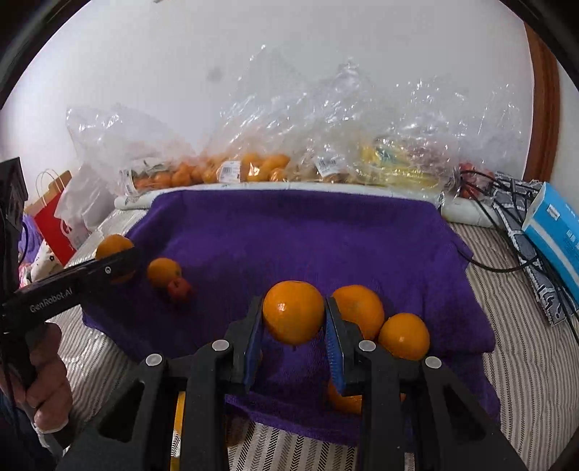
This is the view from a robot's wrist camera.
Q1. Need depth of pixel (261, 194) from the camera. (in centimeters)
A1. Along the camera's viewing axis, pixel (261, 194) is 25.2 centimeters out.

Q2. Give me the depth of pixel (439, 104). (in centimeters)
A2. Pixel (439, 104) appears at a camera distance of 22.0 centimeters.

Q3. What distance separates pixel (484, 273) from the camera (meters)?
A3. Along the camera's viewing axis, pixel (484, 273) is 0.165 meters out.

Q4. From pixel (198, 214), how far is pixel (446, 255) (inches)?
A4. Pixel (446, 255) lies at a distance from pixel (198, 214) of about 11.0 inches.

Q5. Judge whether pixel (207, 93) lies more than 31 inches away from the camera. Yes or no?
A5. no

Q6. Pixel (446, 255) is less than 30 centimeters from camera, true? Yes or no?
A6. yes

